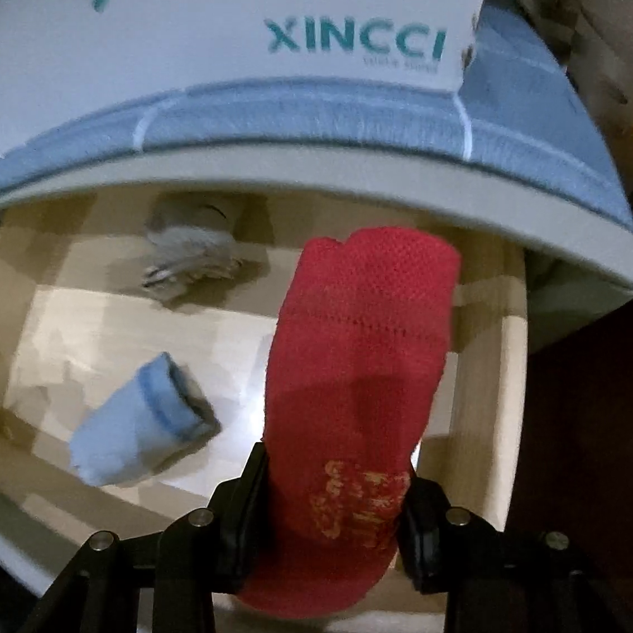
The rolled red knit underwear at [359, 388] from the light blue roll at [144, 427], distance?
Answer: 15.0 centimeters
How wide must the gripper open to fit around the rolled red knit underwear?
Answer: 4.0 centimeters
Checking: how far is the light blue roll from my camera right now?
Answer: 17.3 centimeters
